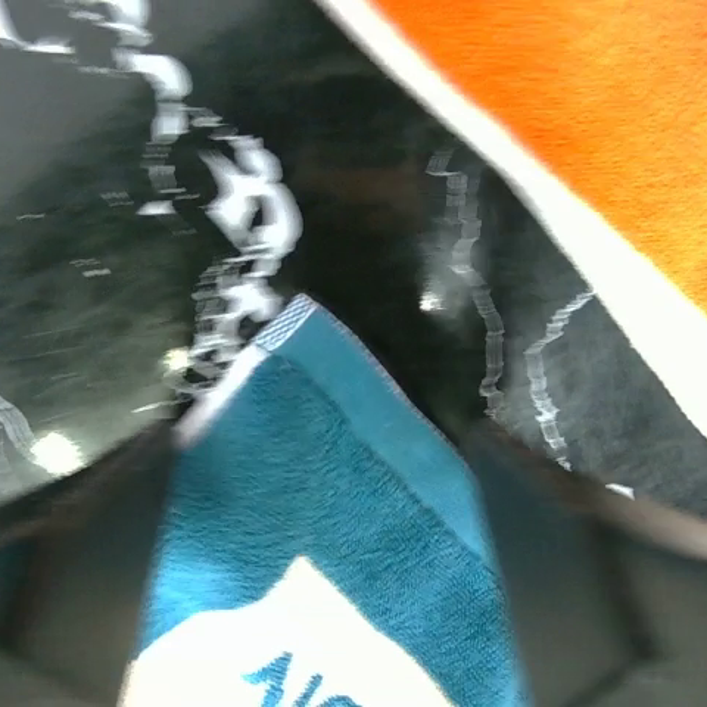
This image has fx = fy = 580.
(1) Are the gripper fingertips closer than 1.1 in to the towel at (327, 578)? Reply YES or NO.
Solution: NO.
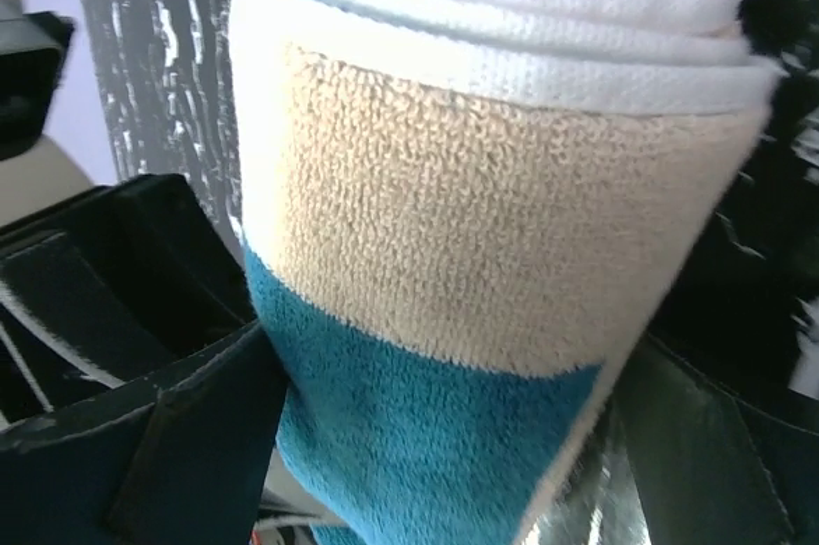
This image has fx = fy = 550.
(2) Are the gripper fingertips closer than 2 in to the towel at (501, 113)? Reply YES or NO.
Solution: NO.
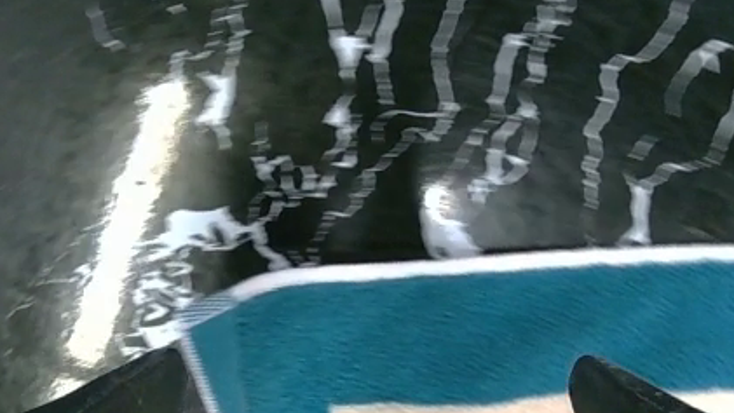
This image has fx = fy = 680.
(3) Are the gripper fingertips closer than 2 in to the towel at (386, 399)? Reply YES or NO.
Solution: NO.
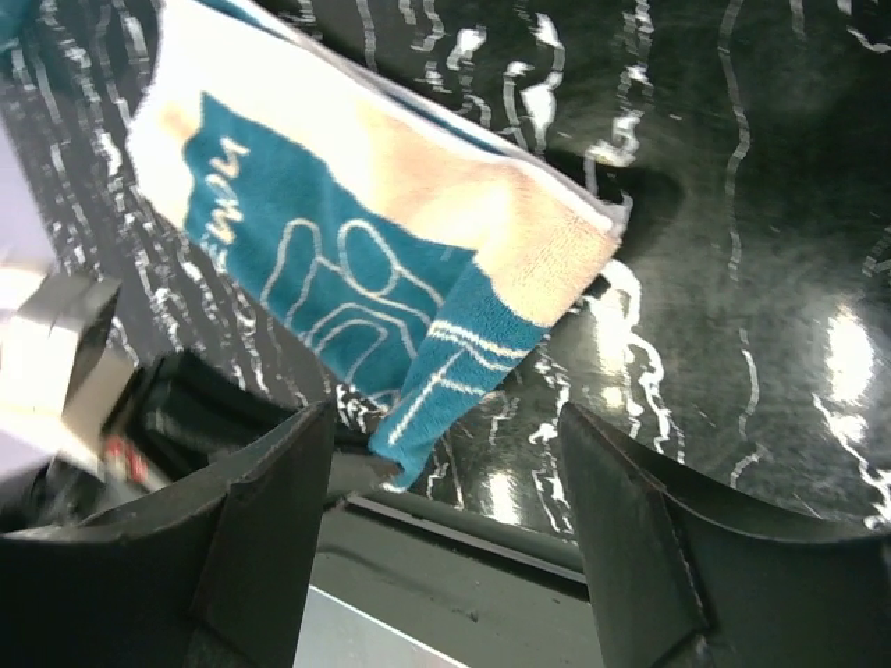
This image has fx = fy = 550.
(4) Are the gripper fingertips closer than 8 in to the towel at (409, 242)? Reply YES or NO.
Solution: YES.
